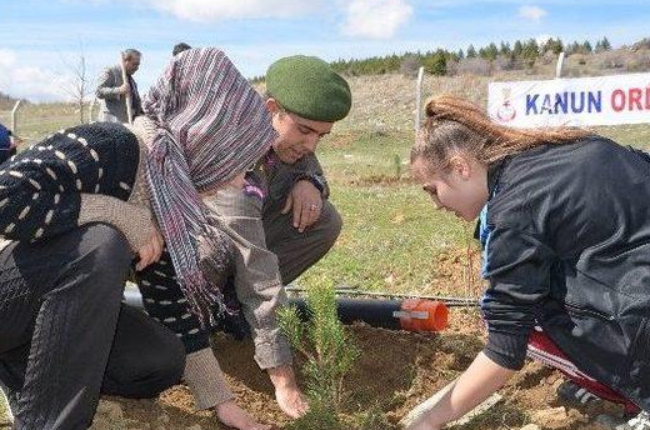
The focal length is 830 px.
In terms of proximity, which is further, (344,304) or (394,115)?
(394,115)

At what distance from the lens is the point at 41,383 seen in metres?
2.38

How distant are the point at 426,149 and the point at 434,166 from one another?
62 mm

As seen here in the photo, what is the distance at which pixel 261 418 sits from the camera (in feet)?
10.7

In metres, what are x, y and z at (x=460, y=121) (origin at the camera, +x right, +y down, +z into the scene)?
(0.43, -0.29, 2.61)

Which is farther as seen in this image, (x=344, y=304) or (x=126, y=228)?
(x=344, y=304)

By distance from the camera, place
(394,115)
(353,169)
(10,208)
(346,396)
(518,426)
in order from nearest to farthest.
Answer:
(10,208) < (518,426) < (346,396) < (353,169) < (394,115)

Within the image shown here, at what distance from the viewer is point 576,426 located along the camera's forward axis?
2867 millimetres

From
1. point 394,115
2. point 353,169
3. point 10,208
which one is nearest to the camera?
point 10,208

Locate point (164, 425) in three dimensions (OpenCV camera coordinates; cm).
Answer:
(-55, 73, 285)

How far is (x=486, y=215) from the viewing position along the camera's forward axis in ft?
8.35

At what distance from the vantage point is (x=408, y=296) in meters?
4.65

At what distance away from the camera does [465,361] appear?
367 centimetres

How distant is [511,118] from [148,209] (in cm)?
1421

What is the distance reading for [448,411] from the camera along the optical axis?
8.77 feet

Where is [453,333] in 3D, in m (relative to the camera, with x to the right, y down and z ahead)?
(0.63, 0.58, 4.05)

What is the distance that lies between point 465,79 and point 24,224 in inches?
1231

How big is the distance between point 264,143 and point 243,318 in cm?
118

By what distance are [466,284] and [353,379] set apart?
1.51 metres

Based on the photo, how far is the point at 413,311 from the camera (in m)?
3.73

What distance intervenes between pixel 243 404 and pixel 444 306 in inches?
39.5

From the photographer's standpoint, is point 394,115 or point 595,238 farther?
point 394,115

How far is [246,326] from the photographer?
3.66 meters
